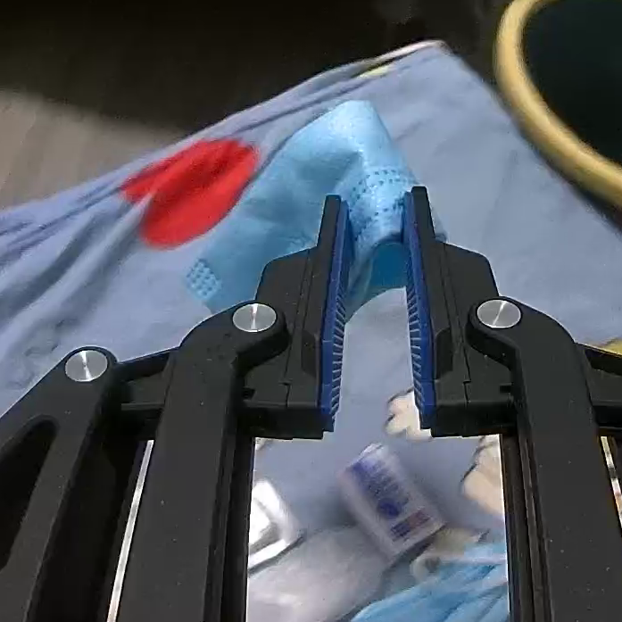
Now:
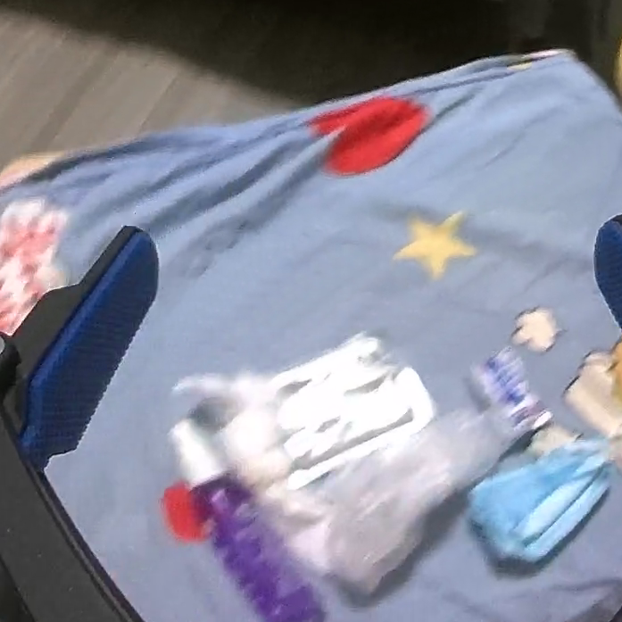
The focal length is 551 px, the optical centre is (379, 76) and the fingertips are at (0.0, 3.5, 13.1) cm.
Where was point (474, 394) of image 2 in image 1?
[343, 507]
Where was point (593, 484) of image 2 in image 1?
[502, 598]
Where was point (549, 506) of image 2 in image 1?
out of view
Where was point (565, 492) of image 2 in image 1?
[468, 611]
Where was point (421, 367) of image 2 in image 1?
[277, 478]
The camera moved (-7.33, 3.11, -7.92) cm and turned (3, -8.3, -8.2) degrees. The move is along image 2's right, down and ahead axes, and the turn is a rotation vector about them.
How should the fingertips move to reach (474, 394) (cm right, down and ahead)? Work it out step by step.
Match in image 1: (343, 507)
Lens distortion: too large to triangulate
Depth by eye ≈ 28.4 cm
Right of the camera ≈ 5.6 cm
Down from the camera ≈ 18.9 cm
Offset = (right, down, depth) - fingertips = (5.6, 18.9, 28.4) - (0.0, 3.5, 13.1) = (5.6, 15.4, 15.3) cm
Between the fingers? no
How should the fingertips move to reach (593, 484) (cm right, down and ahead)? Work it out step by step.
Match in image 1: (502, 598)
Lens distortion: too large to triangulate
Depth by eye ≈ 21.8 cm
Right of the camera ≈ 11.5 cm
Down from the camera ≈ 21.9 cm
Offset = (right, down, depth) - fingertips = (11.5, 21.9, 21.8) - (0.0, 3.5, 13.1) = (11.5, 18.4, 8.7) cm
Between the fingers? no
